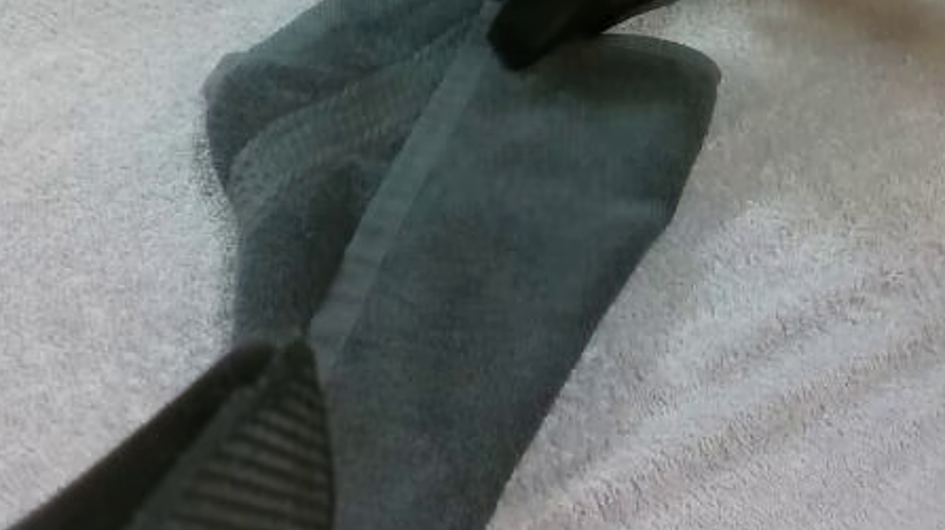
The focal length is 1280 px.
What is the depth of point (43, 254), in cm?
44.8
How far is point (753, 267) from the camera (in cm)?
51.7
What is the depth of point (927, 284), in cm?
53.1
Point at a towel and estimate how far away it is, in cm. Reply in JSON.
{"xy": [449, 212], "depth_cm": 49.6}
